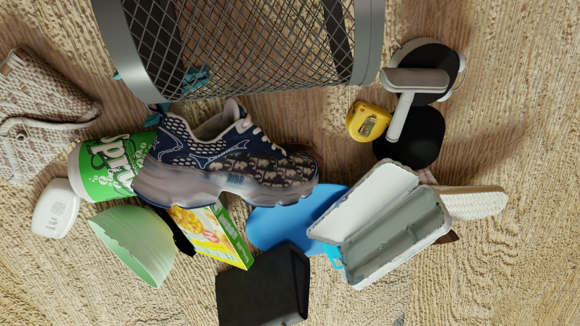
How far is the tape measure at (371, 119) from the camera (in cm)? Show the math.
Opposite edges: (348, 111), (387, 126)
Actual size across the line of sight ≈ 6.5 cm
Size in the image = √((387 − 348)² + (126 − 111)²) = 42 px
Focal length ≈ 420 px
Distance from the camera = focal length × actual size / size in the image = 420 × 6.5 / 42 = 65.0 cm
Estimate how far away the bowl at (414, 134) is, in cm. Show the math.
Opposite edges: (372, 141), (443, 141)
Actual size across the line of sight ≈ 11.3 cm
Size in the image = 443 − 372 = 71 px
Distance from the camera = focal length × actual size / size in the image = 420 × 11.3 / 71 = 66.8 cm
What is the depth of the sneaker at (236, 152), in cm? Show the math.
Opposite edges: (132, 181), (318, 177)
Actual size across the line of sight ≈ 24.6 cm
Size in the image = √((318 − 132)² + (181 − 177)²) = 186 px
Distance from the camera = focal length × actual size / size in the image = 420 × 24.6 / 186 = 55.5 cm
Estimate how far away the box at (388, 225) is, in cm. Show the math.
Opposite edges: (334, 267), (431, 186)
Actual size across the line of sight ≈ 20.0 cm
Size in the image = √((431 − 334)² + (267 − 186)²) = 126 px
Distance from the camera = focal length × actual size / size in the image = 420 × 20.0 / 126 = 66.7 cm
